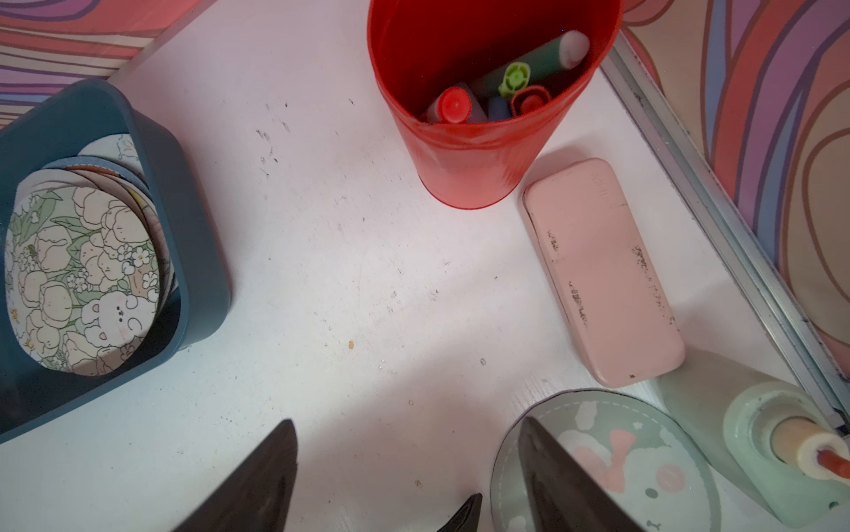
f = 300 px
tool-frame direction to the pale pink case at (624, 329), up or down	down
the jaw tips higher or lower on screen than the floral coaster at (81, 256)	lower
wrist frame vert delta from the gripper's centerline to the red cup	6.6 centimetres up
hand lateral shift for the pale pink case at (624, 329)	16.4 centimetres to the right
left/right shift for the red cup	2.2 centimetres to the right
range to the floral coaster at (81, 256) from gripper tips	39.7 centimetres
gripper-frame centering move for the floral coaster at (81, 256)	33.7 centimetres to the left / 3.9 centimetres down
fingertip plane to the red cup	9.9 centimetres
